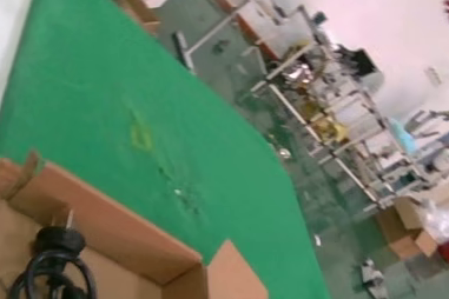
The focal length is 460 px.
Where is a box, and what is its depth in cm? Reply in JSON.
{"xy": [400, 223], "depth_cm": 520.7}
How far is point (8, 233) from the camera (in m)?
0.341
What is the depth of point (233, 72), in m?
4.322
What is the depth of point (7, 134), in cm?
39.3
